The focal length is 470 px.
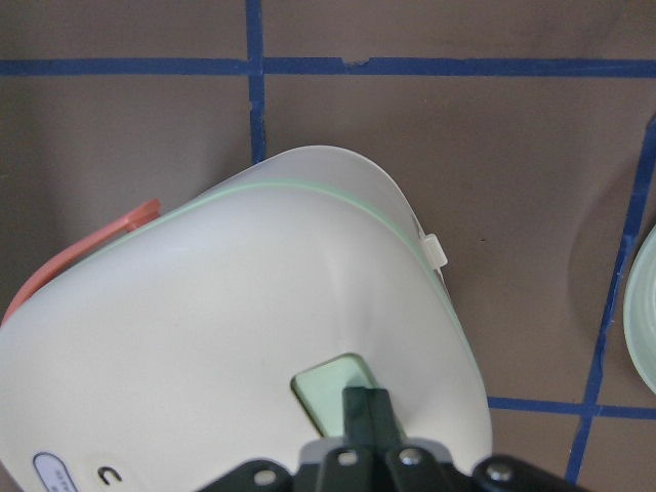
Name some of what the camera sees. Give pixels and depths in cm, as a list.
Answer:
- button (320, 390): 15.1 cm

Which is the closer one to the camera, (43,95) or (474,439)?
(474,439)

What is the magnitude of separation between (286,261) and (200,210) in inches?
1.51

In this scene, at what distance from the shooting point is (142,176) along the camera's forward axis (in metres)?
0.330

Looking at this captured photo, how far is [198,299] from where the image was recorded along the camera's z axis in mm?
148

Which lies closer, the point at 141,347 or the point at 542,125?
the point at 141,347

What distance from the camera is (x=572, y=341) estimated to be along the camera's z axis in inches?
13.24

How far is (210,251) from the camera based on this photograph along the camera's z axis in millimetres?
148

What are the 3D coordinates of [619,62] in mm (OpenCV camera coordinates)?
(166, -105, 274)

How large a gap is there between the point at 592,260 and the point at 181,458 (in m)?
0.278

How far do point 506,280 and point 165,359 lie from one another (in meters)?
0.246

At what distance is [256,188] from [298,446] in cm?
8.8

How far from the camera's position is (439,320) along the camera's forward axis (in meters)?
0.161

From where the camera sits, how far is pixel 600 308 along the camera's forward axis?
326mm

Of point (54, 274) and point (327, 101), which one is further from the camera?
point (327, 101)

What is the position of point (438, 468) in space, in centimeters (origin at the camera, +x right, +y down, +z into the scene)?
(2.4, 5.2, 10.9)

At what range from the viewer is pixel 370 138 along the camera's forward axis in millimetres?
305

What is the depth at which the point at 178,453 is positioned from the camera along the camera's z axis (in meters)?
0.165
